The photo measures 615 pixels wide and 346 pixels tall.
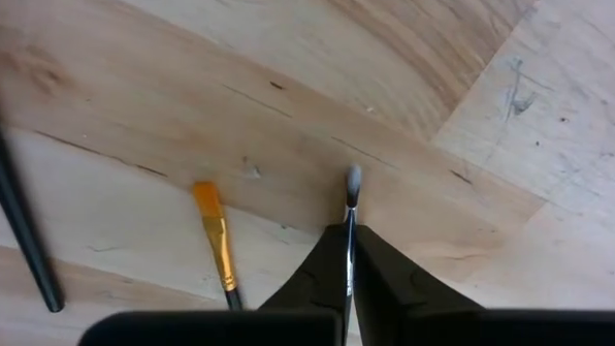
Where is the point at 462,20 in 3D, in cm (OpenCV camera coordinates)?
(3.4, -3.3, 7.2)

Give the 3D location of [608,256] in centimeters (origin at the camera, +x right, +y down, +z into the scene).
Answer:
(10.3, 2.9, 11.0)

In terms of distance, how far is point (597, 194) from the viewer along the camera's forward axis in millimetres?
96

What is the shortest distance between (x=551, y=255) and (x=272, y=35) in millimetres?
113

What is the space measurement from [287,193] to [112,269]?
6.6 cm

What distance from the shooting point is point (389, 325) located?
0.205 feet

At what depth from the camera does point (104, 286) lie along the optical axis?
0.379 feet

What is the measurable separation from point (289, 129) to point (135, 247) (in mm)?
64

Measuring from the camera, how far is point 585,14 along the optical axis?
2.80 inches

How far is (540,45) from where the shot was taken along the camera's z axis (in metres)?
0.074

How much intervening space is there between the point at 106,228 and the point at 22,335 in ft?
0.239

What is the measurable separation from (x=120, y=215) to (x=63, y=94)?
0.036 meters

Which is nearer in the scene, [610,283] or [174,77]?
[174,77]

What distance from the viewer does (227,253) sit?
106 millimetres

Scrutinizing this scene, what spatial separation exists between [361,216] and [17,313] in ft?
0.427

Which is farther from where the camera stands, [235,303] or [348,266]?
[235,303]

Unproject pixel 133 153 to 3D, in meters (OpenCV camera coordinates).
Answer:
(-0.046, -0.005, 0.089)

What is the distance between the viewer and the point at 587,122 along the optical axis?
0.084m

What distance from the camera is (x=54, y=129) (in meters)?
0.085

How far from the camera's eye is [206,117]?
0.084 m
